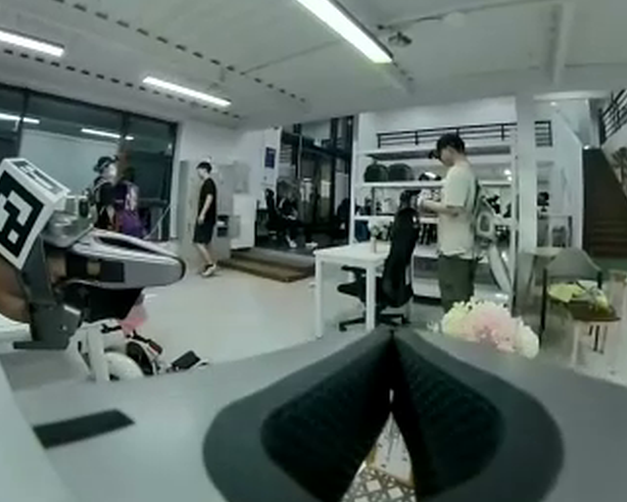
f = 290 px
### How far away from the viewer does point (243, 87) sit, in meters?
about 4.022 meters

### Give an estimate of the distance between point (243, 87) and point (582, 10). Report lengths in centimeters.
about 429.5 centimeters

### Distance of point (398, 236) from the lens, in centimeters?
about 226.6 centimeters

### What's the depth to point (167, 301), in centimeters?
about 349.6 centimeters

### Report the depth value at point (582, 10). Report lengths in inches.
about 49.0 inches

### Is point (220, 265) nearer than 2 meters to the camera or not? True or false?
false

